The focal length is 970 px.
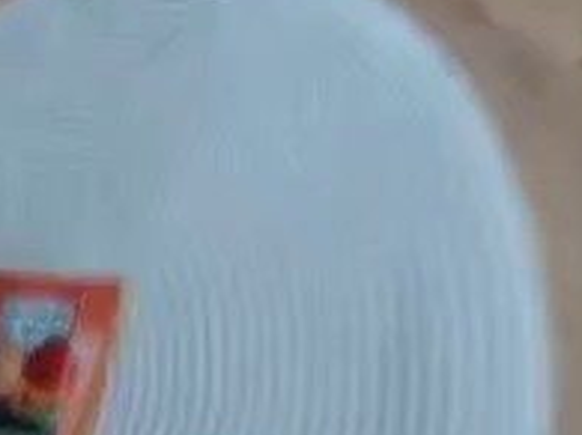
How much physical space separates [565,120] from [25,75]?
8.49 inches

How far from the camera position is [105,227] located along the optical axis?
329 mm

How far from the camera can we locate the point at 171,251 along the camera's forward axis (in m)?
0.312

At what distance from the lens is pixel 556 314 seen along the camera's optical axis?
250 mm

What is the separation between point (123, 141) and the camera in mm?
345

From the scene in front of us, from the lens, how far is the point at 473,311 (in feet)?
0.847

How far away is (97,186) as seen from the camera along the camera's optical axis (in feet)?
1.119

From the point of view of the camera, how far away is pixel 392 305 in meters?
0.269

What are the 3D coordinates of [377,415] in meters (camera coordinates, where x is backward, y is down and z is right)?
(-0.255, 0.052, 0.022)

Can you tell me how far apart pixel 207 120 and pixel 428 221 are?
93 mm

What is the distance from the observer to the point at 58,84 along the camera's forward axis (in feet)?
1.234

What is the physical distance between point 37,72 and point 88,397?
0.495 feet

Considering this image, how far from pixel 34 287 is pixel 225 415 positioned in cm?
9.6

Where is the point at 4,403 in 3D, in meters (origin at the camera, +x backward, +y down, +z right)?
(-0.311, 0.062, -0.097)

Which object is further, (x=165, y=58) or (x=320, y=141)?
(x=165, y=58)

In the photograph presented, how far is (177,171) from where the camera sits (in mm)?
327

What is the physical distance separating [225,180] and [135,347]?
6.1cm

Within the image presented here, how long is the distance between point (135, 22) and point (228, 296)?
13.2cm

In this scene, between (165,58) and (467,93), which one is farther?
(165,58)

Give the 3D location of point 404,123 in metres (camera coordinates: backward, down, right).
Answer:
(-0.297, -0.027, 0.032)
